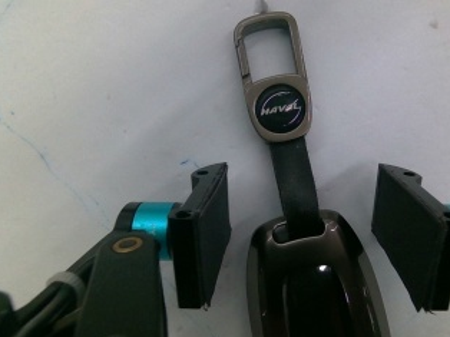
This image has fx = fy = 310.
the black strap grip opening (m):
0.011
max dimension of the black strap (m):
0.029
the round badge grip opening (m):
0.015
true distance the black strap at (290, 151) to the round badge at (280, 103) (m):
0.015
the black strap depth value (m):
0.097
